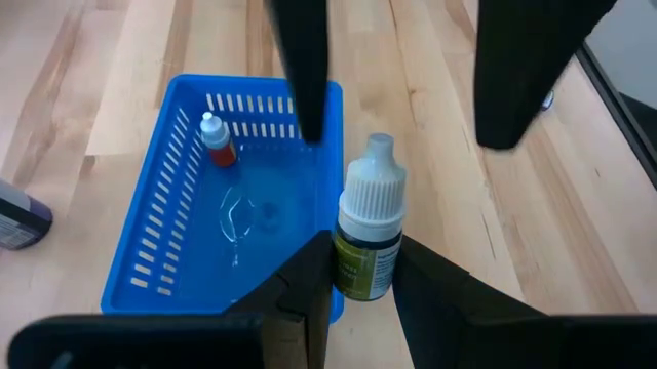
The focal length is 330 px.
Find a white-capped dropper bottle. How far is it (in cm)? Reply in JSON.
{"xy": [366, 235], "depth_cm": 8.2}
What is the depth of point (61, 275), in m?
0.21
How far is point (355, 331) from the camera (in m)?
0.20
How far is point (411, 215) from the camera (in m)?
0.24
